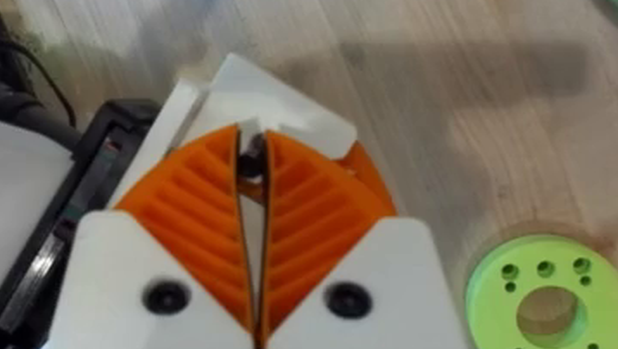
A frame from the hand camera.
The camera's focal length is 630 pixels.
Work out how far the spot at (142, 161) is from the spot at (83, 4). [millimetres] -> 237
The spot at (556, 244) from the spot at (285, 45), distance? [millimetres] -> 194
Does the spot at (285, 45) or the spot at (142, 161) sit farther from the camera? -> spot at (285, 45)
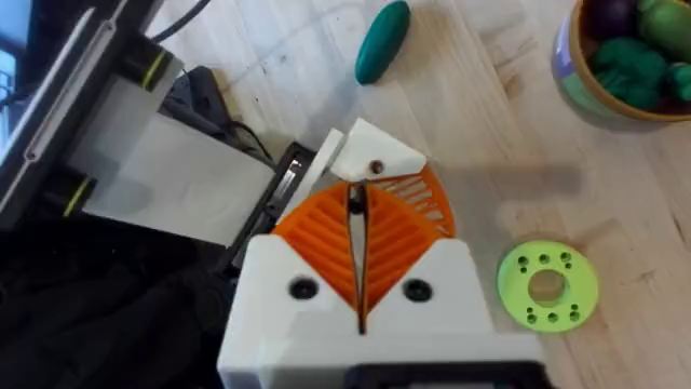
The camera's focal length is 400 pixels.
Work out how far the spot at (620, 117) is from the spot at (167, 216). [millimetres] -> 347
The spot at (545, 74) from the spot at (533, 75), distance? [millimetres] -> 11
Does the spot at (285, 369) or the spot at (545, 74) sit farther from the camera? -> spot at (545, 74)
